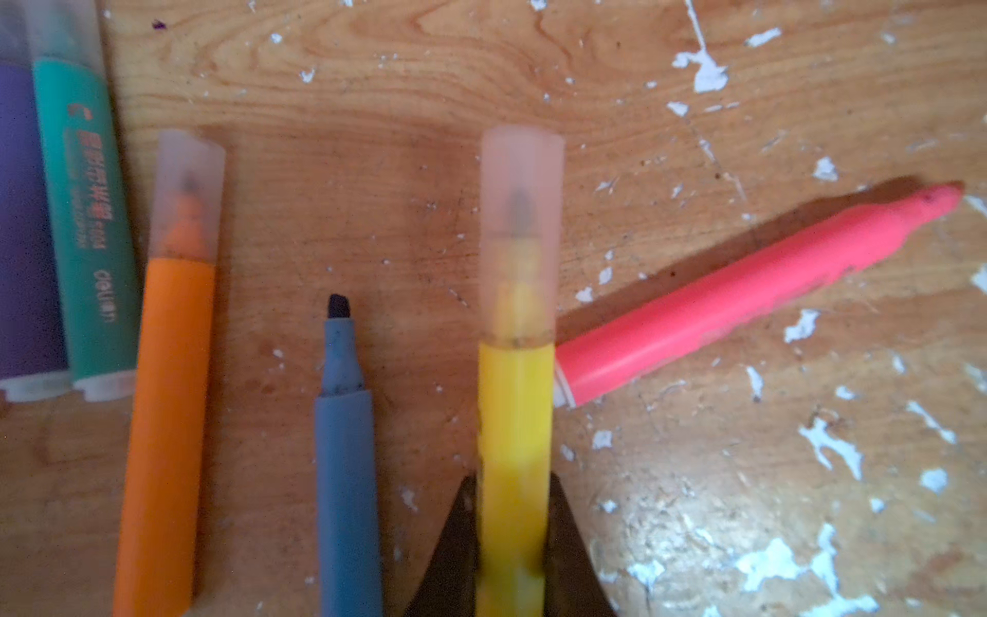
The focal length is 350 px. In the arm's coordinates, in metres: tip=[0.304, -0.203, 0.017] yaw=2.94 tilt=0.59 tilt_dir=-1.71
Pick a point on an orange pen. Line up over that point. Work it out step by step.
Orange pen: pixel (165, 401)
Spot straight below the gripper: (499, 497)
Gap right in the picture ≈ -0.093 m
Gap up in the picture ≈ 0.024 m
Picture right, in the arm's axes = (cos(yaw), sin(yaw)) = (cos(2.94), sin(2.94)) = (-0.980, 0.200)
Picture up, in the arm's axes = (-sin(yaw), cos(yaw)) = (-0.200, -0.980)
Move = gap right * picture right + gap up * picture up = -0.093 * (-0.980, 0.200) + 0.024 * (-0.200, -0.980) = (0.086, -0.042) m
Target = tip + move = (0.304, -0.203) + (0.086, -0.042) = (0.390, -0.245) m
Distance to move = sqrt(0.086^2 + (-0.042)^2) = 0.096 m
Lined up before the move (within 0.02 m)? 0.096 >= 0.02, so no
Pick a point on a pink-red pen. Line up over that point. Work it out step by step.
Pink-red pen: pixel (747, 294)
Spot straight below the gripper: (499, 497)
Gap right in the picture ≈ 0.065 m
Gap up in the picture ≈ 0.050 m
Picture right, in the arm's axes = (cos(yaw), sin(yaw)) = (cos(2.94), sin(2.94)) = (-0.980, 0.200)
Picture up, in the arm's axes = (-sin(yaw), cos(yaw)) = (-0.200, -0.980)
Move = gap right * picture right + gap up * picture up = 0.065 * (-0.980, 0.200) + 0.050 * (-0.200, -0.980) = (-0.074, -0.036) m
Target = tip + move = (0.304, -0.203) + (-0.074, -0.036) = (0.230, -0.239) m
Distance to move = sqrt((-0.074)^2 + (-0.036)^2) = 0.082 m
Lined up before the move (within 0.02 m)? 0.082 >= 0.02, so no
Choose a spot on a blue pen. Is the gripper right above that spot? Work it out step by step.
Blue pen: pixel (344, 470)
Spot straight below the gripper: (499, 497)
Gap right in the picture ≈ -0.041 m
Gap up in the picture ≈ 0.007 m
Picture right, in the arm's axes = (cos(yaw), sin(yaw)) = (cos(2.94), sin(2.94)) = (-0.980, 0.200)
Picture up, in the arm's axes = (-sin(yaw), cos(yaw)) = (-0.200, -0.980)
Move = gap right * picture right + gap up * picture up = -0.041 * (-0.980, 0.200) + 0.007 * (-0.200, -0.980) = (0.039, -0.015) m
Target = tip + move = (0.304, -0.203) + (0.039, -0.015) = (0.343, -0.218) m
Distance to move = sqrt(0.039^2 + (-0.015)^2) = 0.042 m
Lined up (within 0.02 m)? 0.042 >= 0.02, so no
